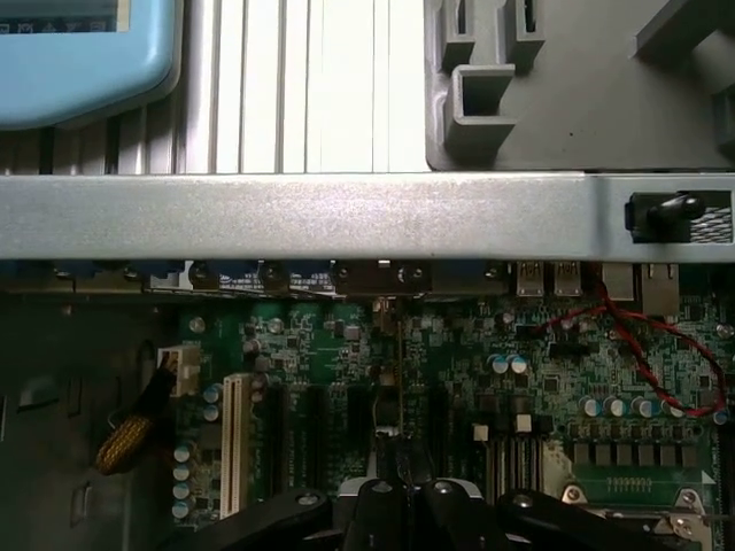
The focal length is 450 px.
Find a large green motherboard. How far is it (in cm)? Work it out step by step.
Position in the image: (517, 406)
Endpoints: (177, 416), (659, 401)
Size in pixels = √((659 − 177)² + (416 − 401)²) = 482 px
Actual size ≈ 24.6 cm
Distance = focal length × actual size ÷ size in pixels = 450 × 24.6 ÷ 482 = 23.0 cm
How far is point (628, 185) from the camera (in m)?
0.084
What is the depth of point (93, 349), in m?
0.181
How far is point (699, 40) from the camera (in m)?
0.234
